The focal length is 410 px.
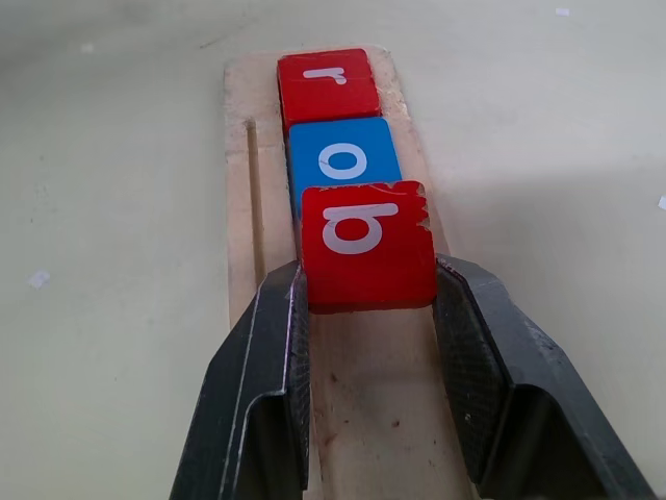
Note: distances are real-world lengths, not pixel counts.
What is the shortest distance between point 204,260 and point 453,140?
0.086 m

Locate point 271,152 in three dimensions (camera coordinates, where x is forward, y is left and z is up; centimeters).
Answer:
(12.8, 1.8, 3.0)

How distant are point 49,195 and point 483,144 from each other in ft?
0.446

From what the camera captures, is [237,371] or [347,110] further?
[347,110]

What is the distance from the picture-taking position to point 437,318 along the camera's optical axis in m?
0.093

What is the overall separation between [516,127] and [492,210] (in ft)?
0.117

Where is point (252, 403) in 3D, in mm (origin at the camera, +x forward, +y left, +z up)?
(58, 11, -22)

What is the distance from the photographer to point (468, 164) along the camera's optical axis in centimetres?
12.8

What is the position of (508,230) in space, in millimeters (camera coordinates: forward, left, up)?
(117, -52, 5)

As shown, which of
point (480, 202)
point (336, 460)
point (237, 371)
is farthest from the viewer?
point (480, 202)

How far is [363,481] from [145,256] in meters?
0.079

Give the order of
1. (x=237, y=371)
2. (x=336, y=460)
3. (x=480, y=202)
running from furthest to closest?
(x=480, y=202), (x=336, y=460), (x=237, y=371)

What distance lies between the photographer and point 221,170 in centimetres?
12.7

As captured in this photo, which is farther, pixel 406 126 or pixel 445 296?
pixel 406 126

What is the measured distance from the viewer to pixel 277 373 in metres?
0.062

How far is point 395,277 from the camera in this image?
9.3 cm

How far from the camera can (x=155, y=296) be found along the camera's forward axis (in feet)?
0.352

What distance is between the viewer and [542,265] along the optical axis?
0.112m

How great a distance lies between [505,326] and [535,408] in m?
0.013

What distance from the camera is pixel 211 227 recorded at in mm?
117

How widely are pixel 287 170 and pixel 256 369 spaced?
75 mm

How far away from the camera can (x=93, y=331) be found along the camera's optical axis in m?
0.103

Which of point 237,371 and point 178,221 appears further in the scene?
point 178,221
